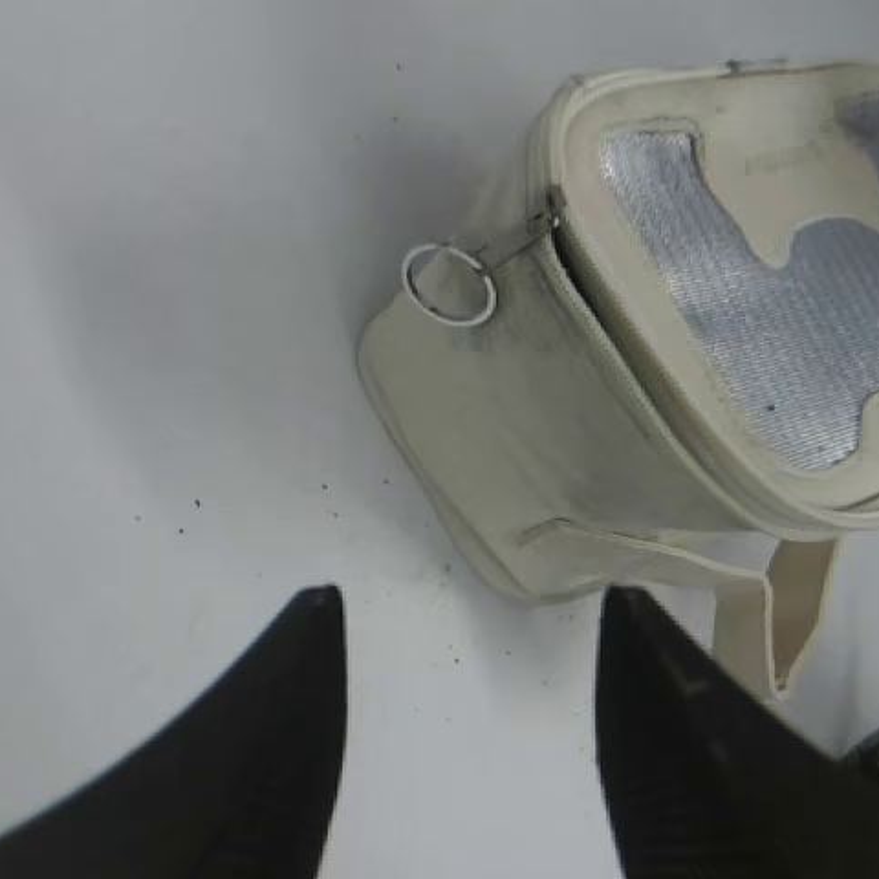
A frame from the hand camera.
How do I reposition the tool tip sideways and up or down so it's aimed at the zipper, in centimeters?
=> right: 2, then up: 4
In this picture, the strap is left of the gripper or right?
=> right
How far is the cream bag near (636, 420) from the end effector fingertips, in centimeters?
=> 12
